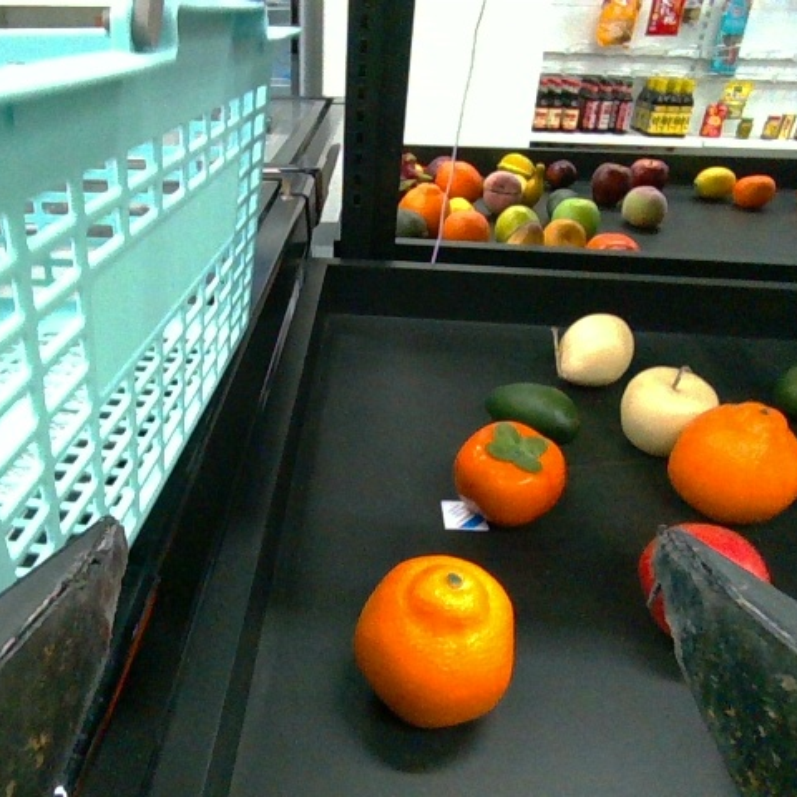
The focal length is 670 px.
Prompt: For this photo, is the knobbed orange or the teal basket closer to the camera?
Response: the teal basket

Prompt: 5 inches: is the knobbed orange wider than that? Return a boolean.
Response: false

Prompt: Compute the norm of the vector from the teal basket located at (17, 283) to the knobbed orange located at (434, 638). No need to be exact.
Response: approx. 11 inches

